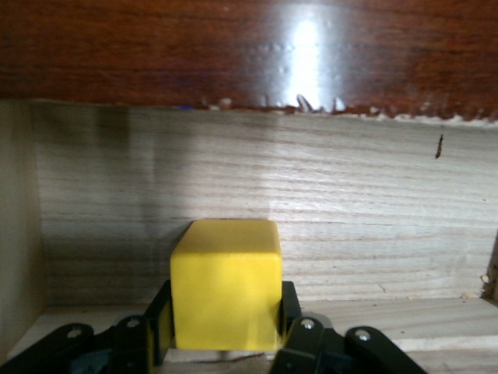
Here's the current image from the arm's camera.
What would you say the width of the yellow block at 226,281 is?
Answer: 4.8 cm
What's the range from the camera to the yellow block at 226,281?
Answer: 13.0 cm
